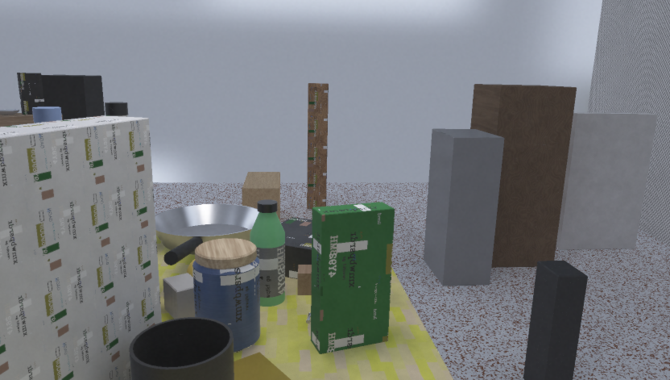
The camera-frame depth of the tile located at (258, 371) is 59.2 cm.
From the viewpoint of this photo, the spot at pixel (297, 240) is 88.6 cm away.
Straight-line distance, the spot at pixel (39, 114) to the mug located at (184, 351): 32.7 cm.
